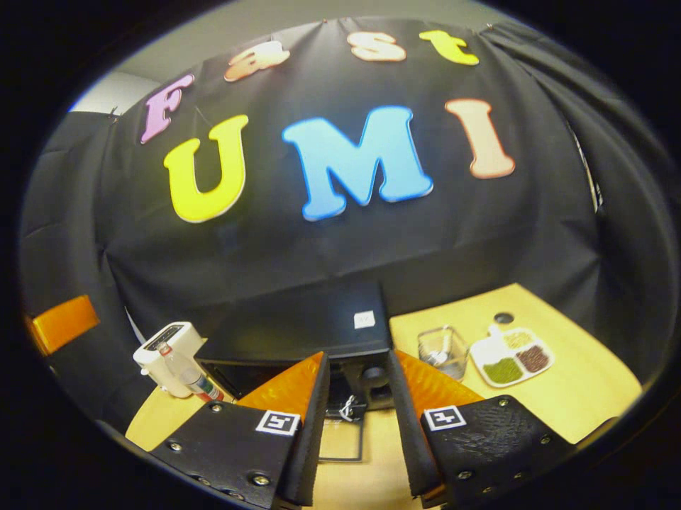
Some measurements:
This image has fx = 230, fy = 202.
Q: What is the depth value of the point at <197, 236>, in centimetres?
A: 57.5 cm.
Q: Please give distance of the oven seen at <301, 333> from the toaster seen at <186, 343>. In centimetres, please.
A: 46.8 cm.
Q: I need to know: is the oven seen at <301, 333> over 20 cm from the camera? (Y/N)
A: Y.
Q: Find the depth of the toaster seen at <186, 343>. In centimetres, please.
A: 51.2 cm.
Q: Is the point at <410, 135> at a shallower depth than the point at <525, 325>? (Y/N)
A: N.
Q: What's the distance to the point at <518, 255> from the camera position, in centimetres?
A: 55.7 cm.
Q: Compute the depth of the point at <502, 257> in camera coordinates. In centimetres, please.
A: 56.4 cm.
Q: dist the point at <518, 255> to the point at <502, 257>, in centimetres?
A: 7.2 cm.
